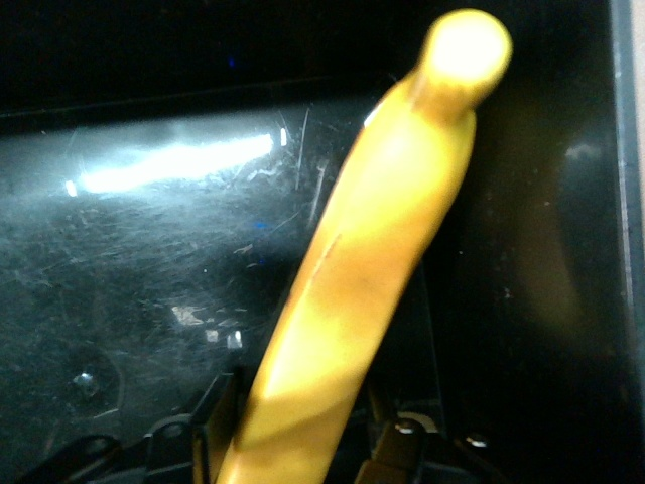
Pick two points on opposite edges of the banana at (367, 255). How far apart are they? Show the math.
Real size ≈ 3.3 cm
Opposite edges: (317, 232), (409, 275)
Size in pixels = √((409 - 317)² + (275 - 232)²) = 102 px
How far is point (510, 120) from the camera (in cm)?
10.3
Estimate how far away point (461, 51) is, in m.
0.095
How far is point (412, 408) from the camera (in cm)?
17.5
